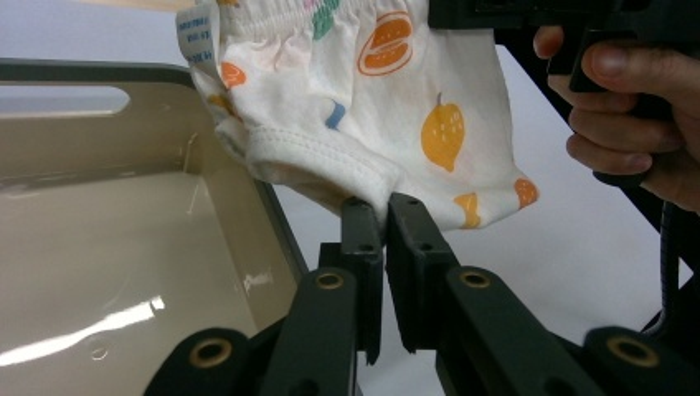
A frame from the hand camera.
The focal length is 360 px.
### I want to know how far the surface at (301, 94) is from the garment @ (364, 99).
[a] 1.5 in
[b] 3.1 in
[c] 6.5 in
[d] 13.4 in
[a] 1.5 in

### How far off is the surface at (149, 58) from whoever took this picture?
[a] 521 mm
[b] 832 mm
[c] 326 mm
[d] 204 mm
[c] 326 mm

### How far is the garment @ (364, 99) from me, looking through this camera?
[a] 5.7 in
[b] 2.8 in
[a] 5.7 in

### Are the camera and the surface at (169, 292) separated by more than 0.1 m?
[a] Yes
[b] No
[a] Yes

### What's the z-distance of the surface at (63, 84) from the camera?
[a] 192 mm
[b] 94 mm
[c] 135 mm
[a] 192 mm

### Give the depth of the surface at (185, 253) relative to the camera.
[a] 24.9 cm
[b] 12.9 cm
[a] 24.9 cm

